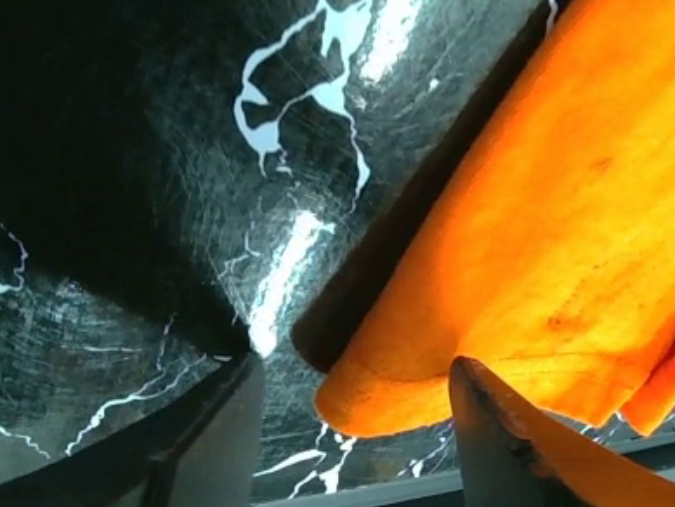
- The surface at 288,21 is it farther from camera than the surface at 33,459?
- no
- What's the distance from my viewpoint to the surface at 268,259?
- 127 mm
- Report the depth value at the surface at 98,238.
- 110 mm
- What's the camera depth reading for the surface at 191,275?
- 123 mm
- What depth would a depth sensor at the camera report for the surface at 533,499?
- 80 mm
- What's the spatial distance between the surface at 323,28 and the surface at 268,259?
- 46 mm
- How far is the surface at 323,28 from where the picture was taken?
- 96 mm
